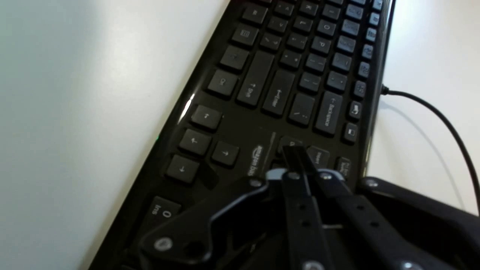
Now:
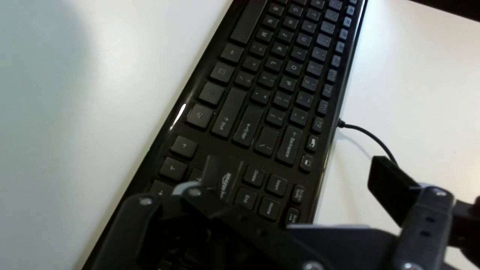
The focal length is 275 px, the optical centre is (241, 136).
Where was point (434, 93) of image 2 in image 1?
out of view
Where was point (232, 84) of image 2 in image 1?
[257, 48]
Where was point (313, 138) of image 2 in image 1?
[356, 104]
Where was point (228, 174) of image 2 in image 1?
[259, 147]
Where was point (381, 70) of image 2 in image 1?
[422, 33]
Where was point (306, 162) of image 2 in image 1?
[349, 131]
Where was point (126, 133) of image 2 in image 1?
[140, 105]
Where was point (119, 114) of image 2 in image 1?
[131, 84]
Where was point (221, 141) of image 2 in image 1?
[249, 111]
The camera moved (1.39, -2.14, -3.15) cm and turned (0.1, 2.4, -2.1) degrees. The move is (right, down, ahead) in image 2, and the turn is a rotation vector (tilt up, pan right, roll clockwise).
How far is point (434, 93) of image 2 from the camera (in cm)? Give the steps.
Same point in image 1: out of view, so can't triangulate
Depth ≈ 32.5 cm
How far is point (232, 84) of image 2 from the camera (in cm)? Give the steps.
Same point in image 1: (257, 48)
Lens distortion: small
With the camera's turn undone = (257, 48) rotated by (-0.1, -2.4, 2.1) degrees = (249, 49)
Parallax in y = 49 - 84 = -35 px
Pixels from centre = 49 - 136 = -87 px
Depth = (focal length * move down - pixels from centre * move ahead) / parallax = (275 * (-2.14) - (-87) * (-3.15)) / (-35) = (-588.5 - 274.05) / (-35) = -862.55 / (-35) = 24.6 cm
